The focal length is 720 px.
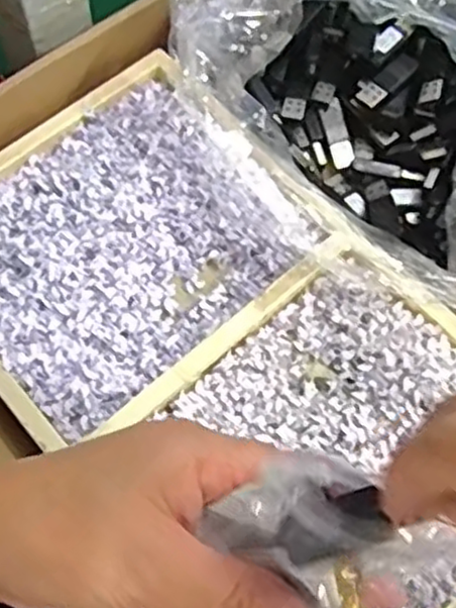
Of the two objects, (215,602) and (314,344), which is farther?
(314,344)

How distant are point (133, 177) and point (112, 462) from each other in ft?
0.654

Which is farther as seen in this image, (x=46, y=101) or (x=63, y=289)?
(x=46, y=101)

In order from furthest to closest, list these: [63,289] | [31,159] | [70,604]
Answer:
[31,159]
[63,289]
[70,604]

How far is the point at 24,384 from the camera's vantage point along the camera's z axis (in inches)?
13.71

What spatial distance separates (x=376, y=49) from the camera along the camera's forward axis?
0.421 m

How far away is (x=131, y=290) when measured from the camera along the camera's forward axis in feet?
1.233

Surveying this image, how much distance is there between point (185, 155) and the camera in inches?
15.52

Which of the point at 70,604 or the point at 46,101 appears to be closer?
the point at 70,604

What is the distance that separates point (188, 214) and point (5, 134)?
0.114 meters

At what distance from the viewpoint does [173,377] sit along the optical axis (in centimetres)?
35.1

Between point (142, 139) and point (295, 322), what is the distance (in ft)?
0.428

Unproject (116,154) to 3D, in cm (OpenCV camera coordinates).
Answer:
(-6.1, -8.3, 39.4)

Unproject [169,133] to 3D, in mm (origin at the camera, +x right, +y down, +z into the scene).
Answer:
(-33, -95, 402)

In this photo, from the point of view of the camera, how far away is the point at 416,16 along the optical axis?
1.132 feet

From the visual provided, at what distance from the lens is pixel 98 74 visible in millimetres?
415

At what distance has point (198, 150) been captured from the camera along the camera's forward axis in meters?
0.396

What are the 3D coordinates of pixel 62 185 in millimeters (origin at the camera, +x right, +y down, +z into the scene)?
(-89, -64, 382)

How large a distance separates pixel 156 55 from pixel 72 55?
2.24 inches

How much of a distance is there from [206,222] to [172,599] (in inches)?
8.61

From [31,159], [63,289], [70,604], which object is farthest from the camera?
[31,159]

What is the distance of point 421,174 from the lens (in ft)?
1.379

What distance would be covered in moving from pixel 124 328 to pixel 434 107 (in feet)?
0.711
